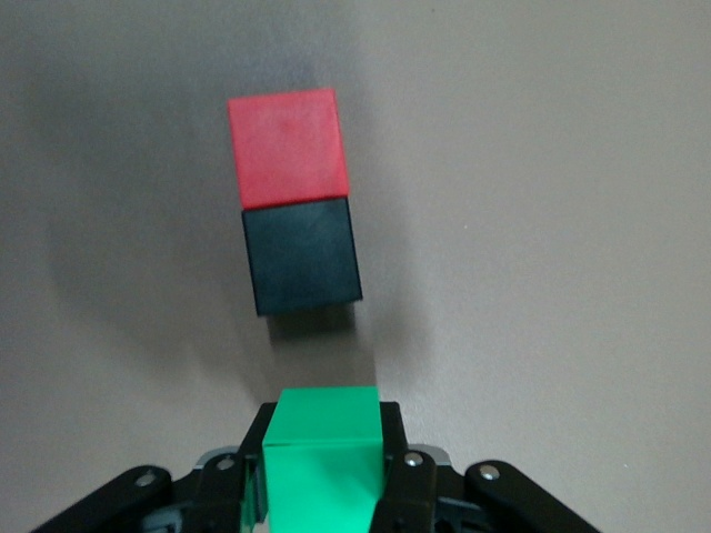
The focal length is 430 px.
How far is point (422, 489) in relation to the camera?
0.331 ft

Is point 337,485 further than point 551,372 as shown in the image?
No

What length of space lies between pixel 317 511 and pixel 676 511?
0.583 feet

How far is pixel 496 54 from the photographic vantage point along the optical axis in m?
0.179

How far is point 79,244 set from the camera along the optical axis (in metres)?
0.164

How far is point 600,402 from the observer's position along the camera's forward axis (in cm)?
18.8

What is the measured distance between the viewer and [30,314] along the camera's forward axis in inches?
6.42

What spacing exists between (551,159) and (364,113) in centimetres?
8.2

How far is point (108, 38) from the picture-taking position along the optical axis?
0.535ft

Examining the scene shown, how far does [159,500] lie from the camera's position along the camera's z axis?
0.105 m

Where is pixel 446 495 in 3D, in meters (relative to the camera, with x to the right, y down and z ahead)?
(0.022, 0.057, 0.107)

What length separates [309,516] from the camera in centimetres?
12.0

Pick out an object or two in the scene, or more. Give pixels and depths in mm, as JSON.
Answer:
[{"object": "black cube", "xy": [301, 255], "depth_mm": 132}, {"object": "red cube", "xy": [288, 147], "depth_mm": 131}, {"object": "green cube", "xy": [323, 461], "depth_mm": 118}]

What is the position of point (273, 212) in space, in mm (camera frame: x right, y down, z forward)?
(-26, -17, 131)

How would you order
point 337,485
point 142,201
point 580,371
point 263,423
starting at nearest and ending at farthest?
point 337,485, point 263,423, point 142,201, point 580,371

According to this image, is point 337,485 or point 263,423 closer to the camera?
point 337,485

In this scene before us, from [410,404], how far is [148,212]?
131mm

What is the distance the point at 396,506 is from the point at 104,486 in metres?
0.073
